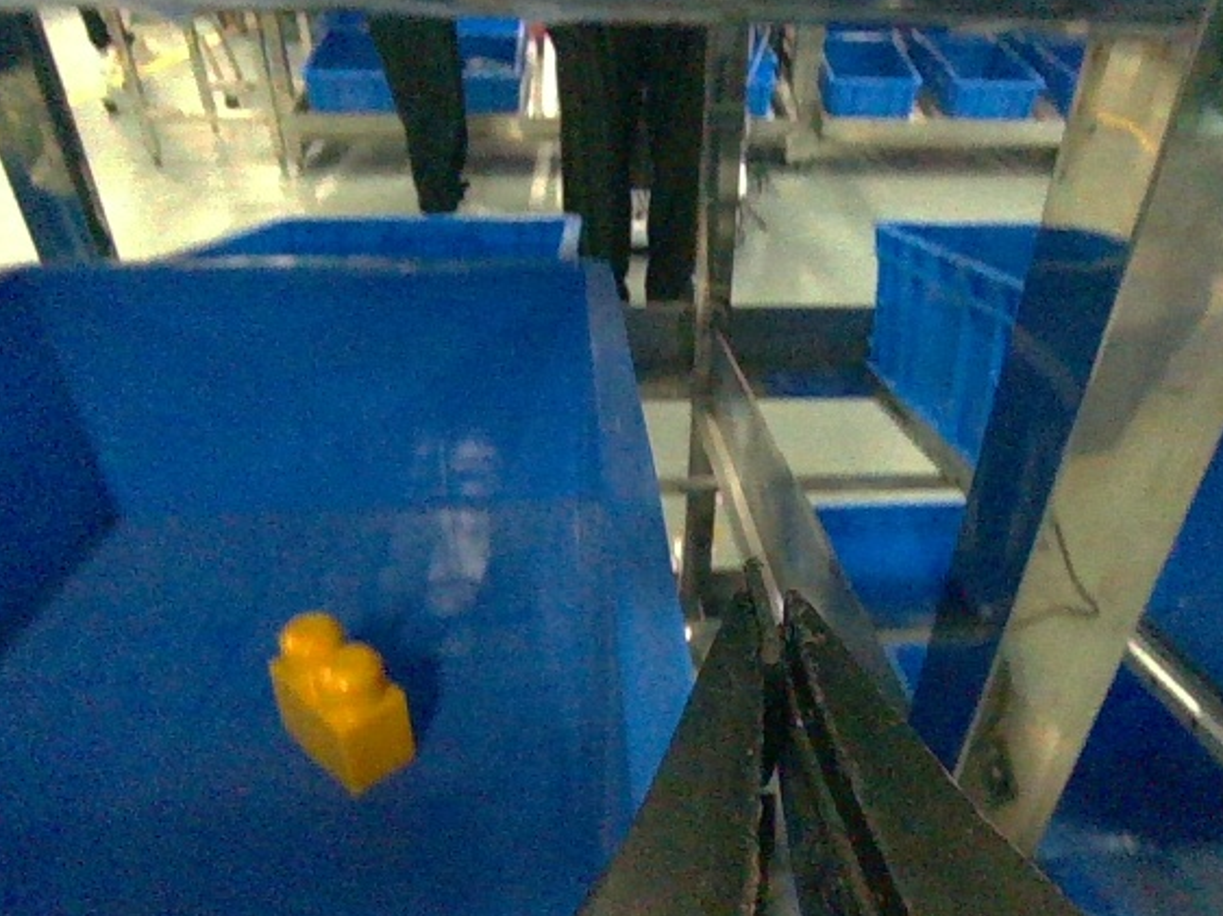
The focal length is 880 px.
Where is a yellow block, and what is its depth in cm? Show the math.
Position in the image: (344, 710)
Endpoints: (287, 625), (387, 775)
Size in the image = sqrt((387 - 287)**2 + (775 - 625)**2) = 180 px
Physical size ~ 7.9 cm
Distance from the camera = focal length * physical size / size in the image = 880 * 7.9 / 180 = 38.6 cm
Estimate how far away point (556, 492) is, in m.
0.58
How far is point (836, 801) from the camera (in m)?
0.08
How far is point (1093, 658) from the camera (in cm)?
22.8
